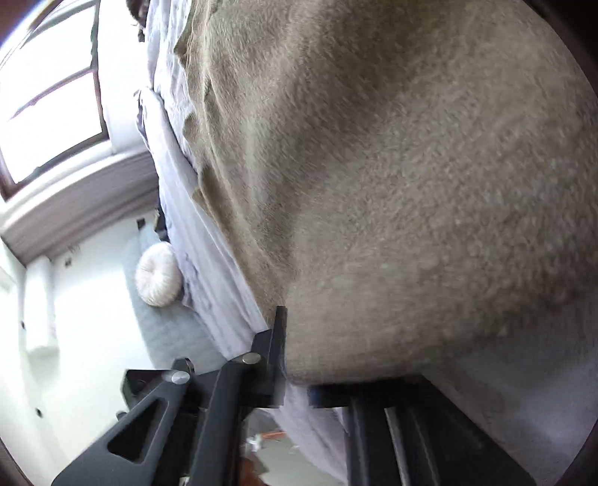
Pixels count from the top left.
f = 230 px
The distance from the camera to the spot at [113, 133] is 44.9 inches.
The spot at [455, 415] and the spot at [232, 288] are 11.3 inches apart.
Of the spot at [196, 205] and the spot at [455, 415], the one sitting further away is the spot at [196, 205].
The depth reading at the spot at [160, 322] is 45.2 inches.
